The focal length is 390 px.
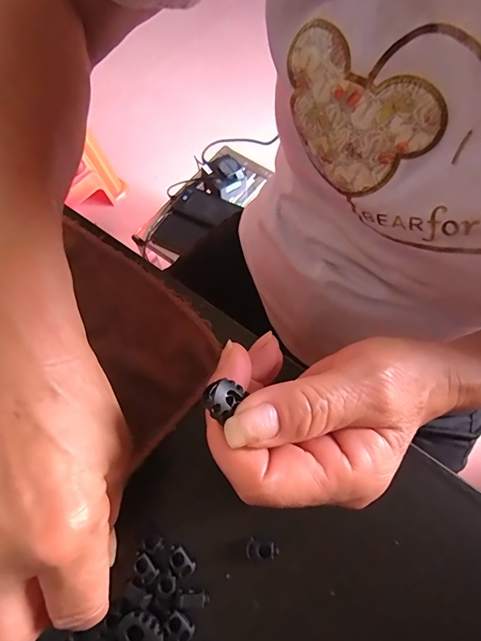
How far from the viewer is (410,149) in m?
0.221

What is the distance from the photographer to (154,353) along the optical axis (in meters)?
0.239

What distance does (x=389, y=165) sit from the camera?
0.232 m

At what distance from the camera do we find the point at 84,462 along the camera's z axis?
0.142 meters

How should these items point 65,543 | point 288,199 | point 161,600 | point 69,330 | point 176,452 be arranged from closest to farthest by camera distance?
point 65,543 < point 69,330 < point 161,600 < point 176,452 < point 288,199

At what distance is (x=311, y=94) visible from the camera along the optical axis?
0.233m

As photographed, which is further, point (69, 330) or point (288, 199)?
point (288, 199)

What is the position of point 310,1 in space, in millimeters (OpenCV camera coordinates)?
(38, -173, 210)

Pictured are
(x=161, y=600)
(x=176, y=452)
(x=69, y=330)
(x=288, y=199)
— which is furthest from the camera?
(x=288, y=199)

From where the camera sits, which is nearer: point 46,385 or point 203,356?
point 46,385

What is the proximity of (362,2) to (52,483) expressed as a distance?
0.864 feet

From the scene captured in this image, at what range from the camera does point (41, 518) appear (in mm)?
128

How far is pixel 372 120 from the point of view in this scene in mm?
221

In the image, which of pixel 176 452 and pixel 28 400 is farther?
pixel 176 452

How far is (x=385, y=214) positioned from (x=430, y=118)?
56 millimetres

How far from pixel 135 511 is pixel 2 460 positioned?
0.279 feet

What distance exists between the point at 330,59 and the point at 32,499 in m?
0.254

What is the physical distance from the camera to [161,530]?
0.195m

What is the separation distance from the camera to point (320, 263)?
1.074 ft

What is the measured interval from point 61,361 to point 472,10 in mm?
248

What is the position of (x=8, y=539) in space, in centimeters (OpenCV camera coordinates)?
(-7.6, 7.1, 12.6)

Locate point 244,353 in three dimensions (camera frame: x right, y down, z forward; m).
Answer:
(0.002, 0.015, 0.177)

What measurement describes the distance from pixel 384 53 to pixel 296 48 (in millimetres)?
52
